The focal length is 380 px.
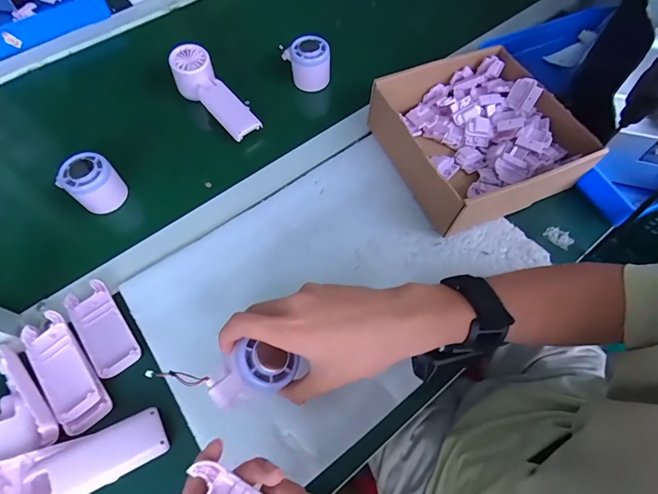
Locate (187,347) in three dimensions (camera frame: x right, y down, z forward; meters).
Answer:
(-0.142, 0.100, 0.380)

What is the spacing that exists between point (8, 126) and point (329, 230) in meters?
0.740

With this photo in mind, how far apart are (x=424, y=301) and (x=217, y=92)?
42.9 cm

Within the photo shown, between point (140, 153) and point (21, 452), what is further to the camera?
point (140, 153)

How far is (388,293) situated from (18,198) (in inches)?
30.75

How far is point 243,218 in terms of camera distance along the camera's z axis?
459mm

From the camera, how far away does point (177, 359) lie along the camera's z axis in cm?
37.6

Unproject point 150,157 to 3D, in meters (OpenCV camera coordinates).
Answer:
(-0.381, -0.192, 0.812)

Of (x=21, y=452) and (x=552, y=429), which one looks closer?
(x=21, y=452)

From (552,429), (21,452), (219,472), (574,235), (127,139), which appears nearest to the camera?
(219,472)

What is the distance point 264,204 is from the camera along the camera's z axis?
0.467 metres

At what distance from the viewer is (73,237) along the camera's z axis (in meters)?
0.800

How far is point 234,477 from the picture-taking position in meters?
0.245

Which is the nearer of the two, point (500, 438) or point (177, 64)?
point (500, 438)

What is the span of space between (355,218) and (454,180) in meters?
0.140

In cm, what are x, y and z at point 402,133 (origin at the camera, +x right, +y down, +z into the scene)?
(8.6, -13.3, 44.3)

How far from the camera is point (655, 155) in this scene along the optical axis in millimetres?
427

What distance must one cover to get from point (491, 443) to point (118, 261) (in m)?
0.468

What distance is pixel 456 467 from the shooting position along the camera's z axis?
42.8 cm

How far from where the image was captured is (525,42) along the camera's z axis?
0.582 m

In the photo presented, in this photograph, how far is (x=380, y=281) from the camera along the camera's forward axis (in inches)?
16.87

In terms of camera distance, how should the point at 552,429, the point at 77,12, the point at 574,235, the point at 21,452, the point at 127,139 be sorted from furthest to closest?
1. the point at 127,139
2. the point at 77,12
3. the point at 574,235
4. the point at 552,429
5. the point at 21,452

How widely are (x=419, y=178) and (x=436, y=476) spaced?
0.349m
